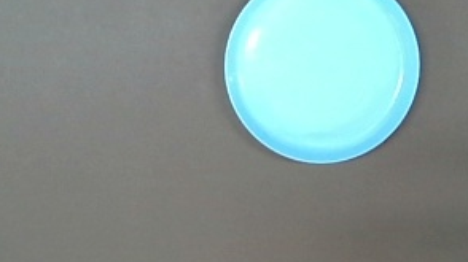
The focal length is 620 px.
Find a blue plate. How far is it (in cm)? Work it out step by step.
Position in the image: (322, 56)
Edges: (225, 65), (419, 65)
Size in pixels = 419 - 225 = 194 px
Actual size ≈ 18.6 cm
Distance = focal length * actual size / size in pixels = 620 * 18.6 / 194 = 59.4 cm
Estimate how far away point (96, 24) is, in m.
0.609
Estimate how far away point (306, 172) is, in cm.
62.2
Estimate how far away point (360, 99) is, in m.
0.603
